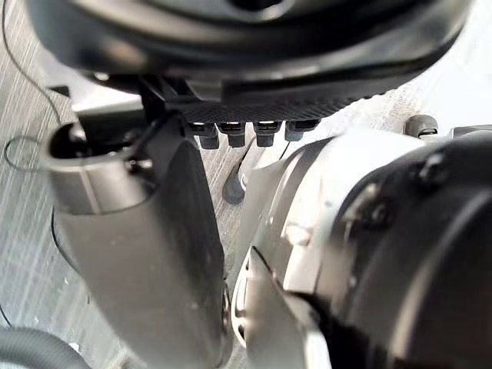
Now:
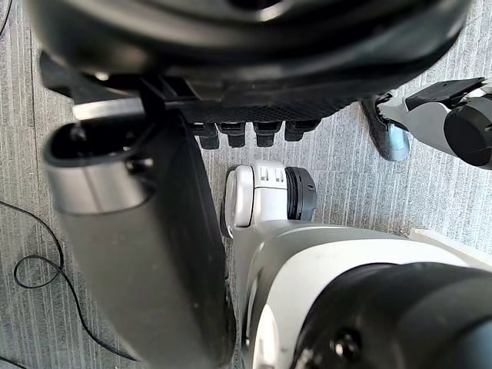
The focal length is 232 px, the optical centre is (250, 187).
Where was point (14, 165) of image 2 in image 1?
hidden
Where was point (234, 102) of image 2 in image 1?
on the gripper
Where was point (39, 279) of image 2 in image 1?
[27, 163]
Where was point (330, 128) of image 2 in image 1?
hidden
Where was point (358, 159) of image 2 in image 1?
hidden
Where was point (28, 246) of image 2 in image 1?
[30, 127]
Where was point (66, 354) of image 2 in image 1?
[22, 248]
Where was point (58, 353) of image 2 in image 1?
[14, 243]
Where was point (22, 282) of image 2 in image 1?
[10, 158]
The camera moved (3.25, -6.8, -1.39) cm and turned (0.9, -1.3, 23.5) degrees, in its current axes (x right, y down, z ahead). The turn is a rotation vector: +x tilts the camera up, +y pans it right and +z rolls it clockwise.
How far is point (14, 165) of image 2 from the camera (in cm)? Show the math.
Match in image 1: hidden, so can't triangulate
Depth ≈ 60.2 cm
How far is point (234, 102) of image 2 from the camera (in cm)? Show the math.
Match in image 1: it moves with the camera, so can't triangulate
Depth ≈ 6.1 cm
